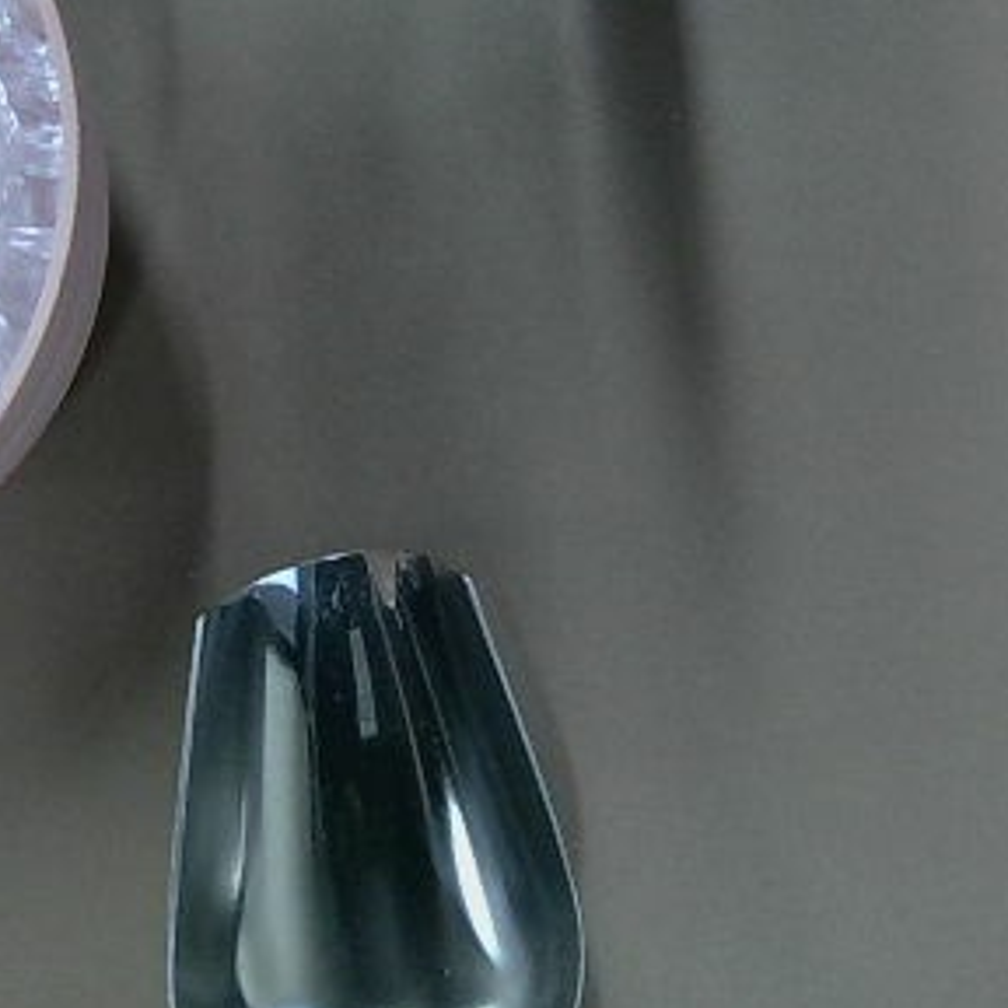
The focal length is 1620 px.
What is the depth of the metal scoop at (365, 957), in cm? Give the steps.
True size: about 9.6 cm
Edge pixels: (173, 957), (582, 957)
Size in the image = 582 - 173 = 409 px
Distance from the camera = focal length * true size / size in the image = 1620 * 9.6 / 409 = 38.0 cm
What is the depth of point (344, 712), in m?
0.395
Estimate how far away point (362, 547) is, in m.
0.418
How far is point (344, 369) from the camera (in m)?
0.422
